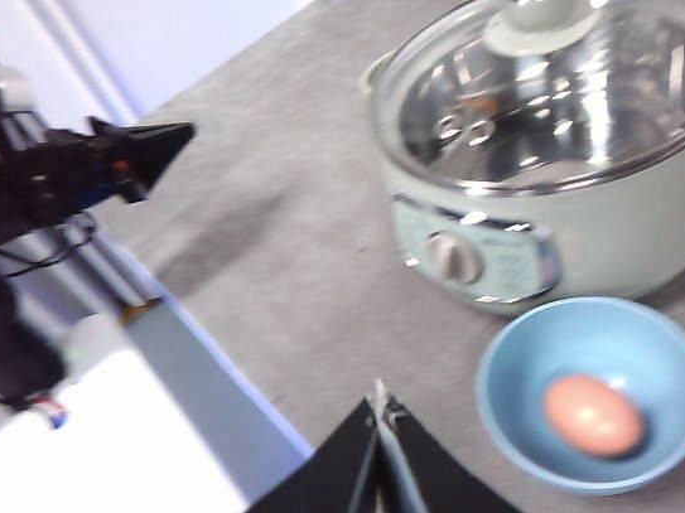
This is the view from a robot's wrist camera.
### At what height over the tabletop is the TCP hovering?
approx. 241 mm

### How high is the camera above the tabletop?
approx. 357 mm

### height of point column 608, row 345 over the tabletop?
approx. 24 mm

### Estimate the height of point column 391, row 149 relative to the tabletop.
approx. 132 mm

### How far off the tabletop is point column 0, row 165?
approx. 195 mm

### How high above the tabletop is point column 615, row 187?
approx. 128 mm

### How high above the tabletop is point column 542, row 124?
approx. 56 mm

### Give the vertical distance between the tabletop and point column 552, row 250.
approx. 95 mm

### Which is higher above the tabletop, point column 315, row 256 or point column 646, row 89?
point column 646, row 89

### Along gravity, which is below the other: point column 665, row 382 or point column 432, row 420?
point column 432, row 420

